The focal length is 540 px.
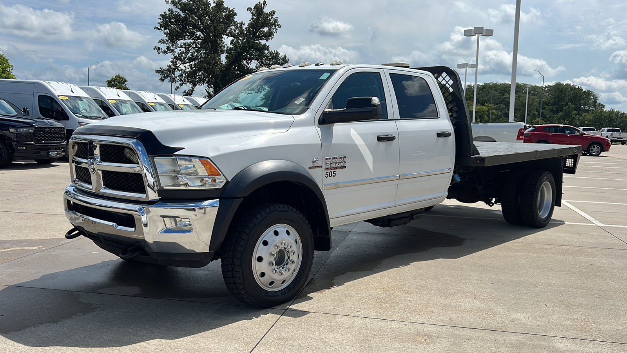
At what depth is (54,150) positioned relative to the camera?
15.1m

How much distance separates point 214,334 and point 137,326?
1.88 ft

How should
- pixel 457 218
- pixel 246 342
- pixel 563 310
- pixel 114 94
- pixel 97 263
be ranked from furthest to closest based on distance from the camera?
pixel 114 94, pixel 457 218, pixel 97 263, pixel 563 310, pixel 246 342

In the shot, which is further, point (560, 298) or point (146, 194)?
point (560, 298)

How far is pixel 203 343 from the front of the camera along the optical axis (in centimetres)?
354

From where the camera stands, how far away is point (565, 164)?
27.5ft

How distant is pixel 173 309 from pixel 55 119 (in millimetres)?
14865

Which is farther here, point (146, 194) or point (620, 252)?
point (620, 252)

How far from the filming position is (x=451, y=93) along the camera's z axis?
6.46m

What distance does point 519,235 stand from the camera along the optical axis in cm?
723

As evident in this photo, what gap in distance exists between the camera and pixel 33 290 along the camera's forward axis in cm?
456

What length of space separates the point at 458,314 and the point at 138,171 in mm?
2605

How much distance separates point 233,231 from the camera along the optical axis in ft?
13.1

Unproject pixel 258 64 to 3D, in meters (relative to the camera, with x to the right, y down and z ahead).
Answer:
(-4.36, -8.76, 42.75)

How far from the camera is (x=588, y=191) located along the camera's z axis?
12656mm

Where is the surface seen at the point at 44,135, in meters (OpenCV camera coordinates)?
(-7.31, -1.12, 14.76)

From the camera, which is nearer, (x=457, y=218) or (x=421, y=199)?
(x=421, y=199)

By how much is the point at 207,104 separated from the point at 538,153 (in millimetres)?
4533

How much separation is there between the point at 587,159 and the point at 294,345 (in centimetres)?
2598

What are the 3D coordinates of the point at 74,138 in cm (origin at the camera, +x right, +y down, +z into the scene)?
(-194, -31, 440)

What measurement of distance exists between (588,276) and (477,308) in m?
1.68

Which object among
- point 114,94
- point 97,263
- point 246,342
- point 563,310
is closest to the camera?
point 246,342

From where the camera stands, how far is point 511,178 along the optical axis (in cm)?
755
